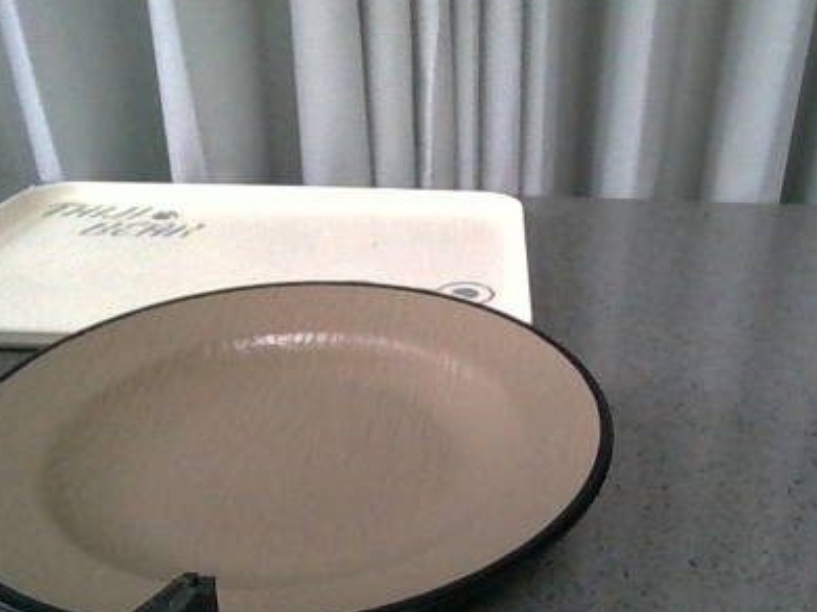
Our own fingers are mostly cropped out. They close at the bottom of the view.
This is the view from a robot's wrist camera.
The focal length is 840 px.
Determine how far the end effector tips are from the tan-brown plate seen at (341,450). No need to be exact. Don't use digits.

Two hundred twenty-eight millimetres

